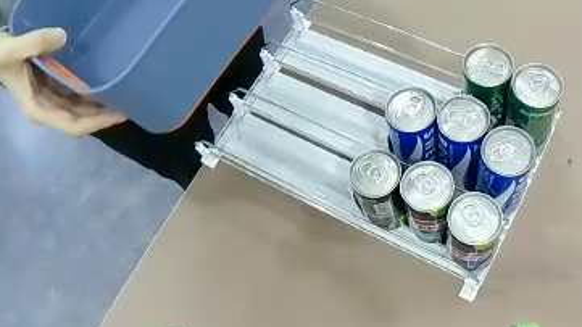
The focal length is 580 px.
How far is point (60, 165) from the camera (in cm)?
182.1
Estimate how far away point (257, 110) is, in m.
0.75
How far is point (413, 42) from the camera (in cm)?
75.8
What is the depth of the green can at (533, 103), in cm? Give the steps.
True span ≈ 4.7 cm
Edge pixels: (510, 97), (555, 109)
Span in the image = √((555 - 510)² + (109 - 97)²) = 47 px
Depth = focal length × true span / span in the image = 580 × 4.7 / 47 = 58.0 cm
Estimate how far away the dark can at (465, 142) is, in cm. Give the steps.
True span ≈ 4.1 cm
Edge pixels: (439, 142), (481, 142)
Span in the image = 481 - 439 = 42 px
Depth = focal length × true span / span in the image = 580 × 4.1 / 42 = 56.6 cm
